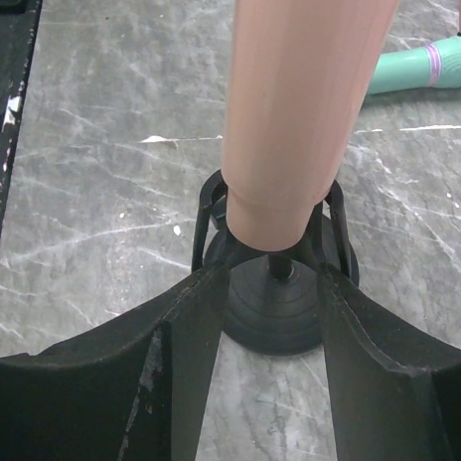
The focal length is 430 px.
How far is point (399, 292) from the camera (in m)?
0.328
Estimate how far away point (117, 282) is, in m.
0.318
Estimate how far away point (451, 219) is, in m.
0.357
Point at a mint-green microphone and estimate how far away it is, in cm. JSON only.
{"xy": [458, 61], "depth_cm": 37.9}
